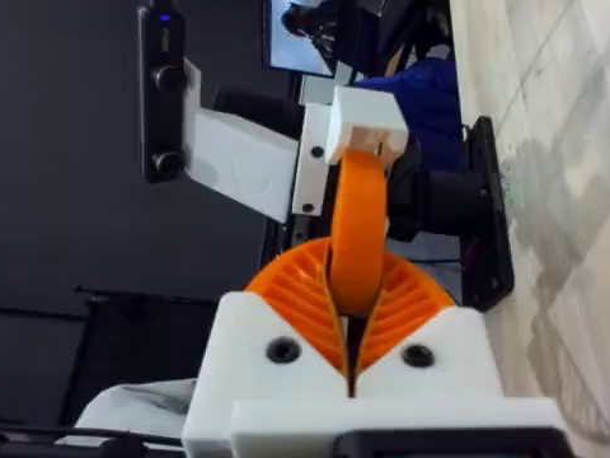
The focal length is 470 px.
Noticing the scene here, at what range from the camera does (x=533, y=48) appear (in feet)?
1.335

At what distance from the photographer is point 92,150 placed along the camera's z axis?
6.783 feet

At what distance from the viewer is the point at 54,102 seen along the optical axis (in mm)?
2102

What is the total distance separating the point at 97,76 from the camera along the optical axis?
6.993 ft

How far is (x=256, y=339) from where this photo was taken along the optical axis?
14.2cm

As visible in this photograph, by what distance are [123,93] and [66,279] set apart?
838 mm

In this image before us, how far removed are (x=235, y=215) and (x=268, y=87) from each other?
0.870 m

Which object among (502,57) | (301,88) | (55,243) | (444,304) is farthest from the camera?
(301,88)

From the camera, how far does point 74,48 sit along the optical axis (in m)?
2.152

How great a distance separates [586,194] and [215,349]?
282mm

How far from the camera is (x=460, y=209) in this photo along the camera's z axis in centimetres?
42.3

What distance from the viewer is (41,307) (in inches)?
77.84

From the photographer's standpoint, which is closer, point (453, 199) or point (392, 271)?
point (392, 271)

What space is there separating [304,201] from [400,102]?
1.268 meters

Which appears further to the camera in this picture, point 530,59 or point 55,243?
point 55,243

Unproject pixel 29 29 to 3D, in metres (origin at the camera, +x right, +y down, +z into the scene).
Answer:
(-1.225, -0.892, 2.159)

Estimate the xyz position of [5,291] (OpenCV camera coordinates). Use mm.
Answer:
(-1208, 255, 1979)

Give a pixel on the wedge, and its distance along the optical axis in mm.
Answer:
(359, 216), 173 mm
